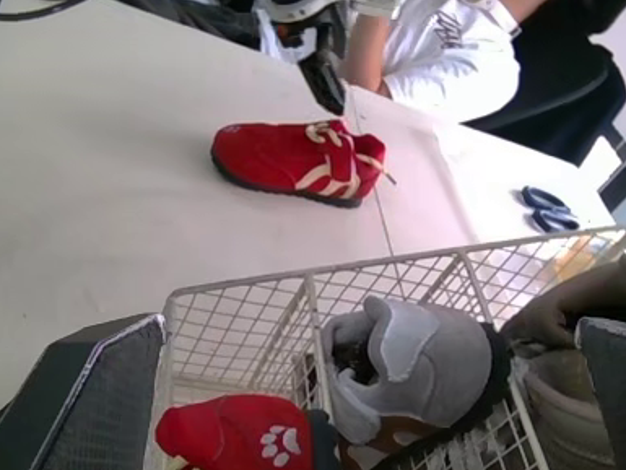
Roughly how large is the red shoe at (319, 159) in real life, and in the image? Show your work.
True size ~ 16.2 cm
Endpoints: (215, 139), (383, 172)
Apparent size = sqrt((383 - 215)**2 + (172 - 139)**2) = 171 px
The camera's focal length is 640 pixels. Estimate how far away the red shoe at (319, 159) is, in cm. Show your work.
Depth = focal length * true size / apparent size = 640 * 16.2 / 171 = 60.6 cm
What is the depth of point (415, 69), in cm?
106.9
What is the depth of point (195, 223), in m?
0.534
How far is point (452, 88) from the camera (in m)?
1.070
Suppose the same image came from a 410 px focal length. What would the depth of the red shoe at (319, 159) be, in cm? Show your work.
Depth = focal length * true size / apparent size = 410 * 16.2 / 171 = 38.8 cm
